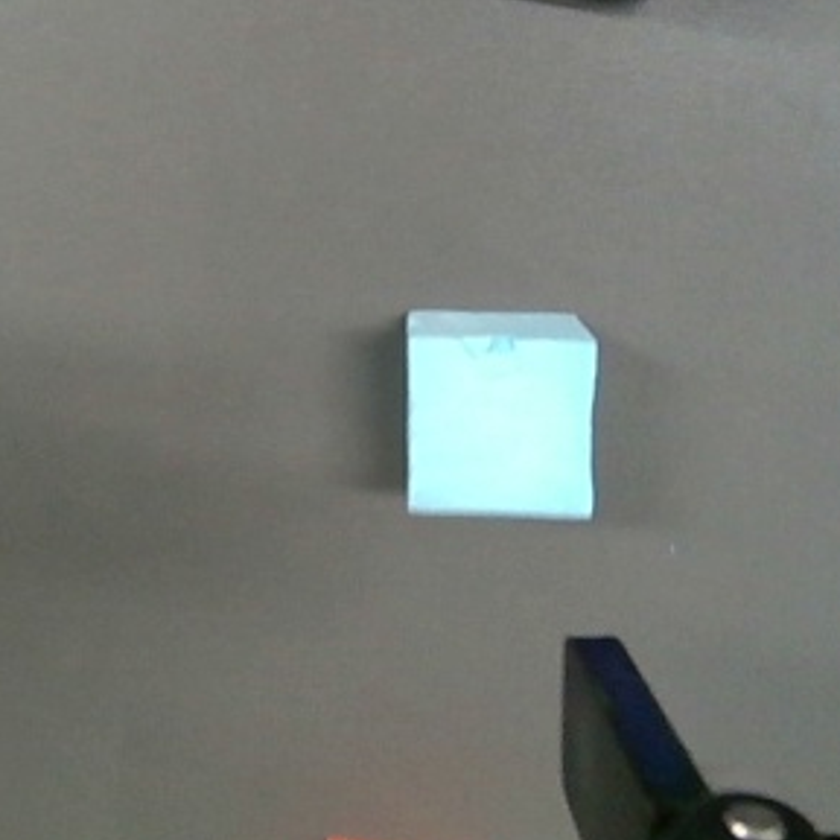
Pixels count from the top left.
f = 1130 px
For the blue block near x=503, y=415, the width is 0.063 m.
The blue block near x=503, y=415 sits 0.386 m from the camera.
